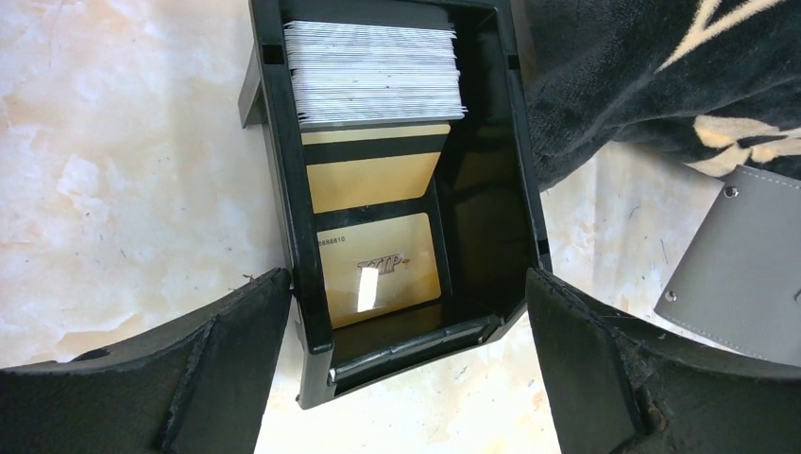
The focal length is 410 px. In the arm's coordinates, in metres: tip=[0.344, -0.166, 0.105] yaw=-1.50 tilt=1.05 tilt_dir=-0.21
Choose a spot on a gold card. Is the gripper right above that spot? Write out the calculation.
Gold card: pixel (376, 254)
Spot straight below the gripper: (337, 278)
Error right in the image ≈ 0.023 m
Error up in the image ≈ 0.013 m
Image right, in the arm's axes = (cos(yaw), sin(yaw)) = (cos(-1.50), sin(-1.50)) = (0.071, -0.997)
Image up, in the arm's axes = (-sin(yaw), cos(yaw)) = (0.997, 0.071)
Move = error right × image right + error up × image up = 0.023 × (0.071, -0.997) + 0.013 × (0.997, 0.071) = (0.015, -0.022) m
Target = tip + move = (0.344, -0.166) + (0.015, -0.022) = (0.359, -0.188) m
Distance to move = √(0.015² + (-0.022)²) = 0.027 m
Lined up (within 0.02 m)? 0.027 ≥ 0.02, so no
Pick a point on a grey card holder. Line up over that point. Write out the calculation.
Grey card holder: pixel (729, 298)
Spot straight below the gripper: (337, 278)
Error right in the image ≈ 0.216 m
Error up in the image ≈ -0.011 m
Image right, in the arm's axes = (cos(yaw), sin(yaw)) = (cos(-1.50), sin(-1.50)) = (0.071, -0.997)
Image up, in the arm's axes = (-sin(yaw), cos(yaw)) = (0.997, 0.071)
Move = error right × image right + error up × image up = 0.216 × (0.071, -0.997) + (-0.011) × (0.997, 0.071) = (0.004, -0.216) m
Target = tip + move = (0.344, -0.166) + (0.004, -0.216) = (0.348, -0.382) m
Distance to move = √(0.004² + (-0.216)²) = 0.216 m
Lined up before the move (within 0.02 m)? 0.216 ≥ 0.02, so no
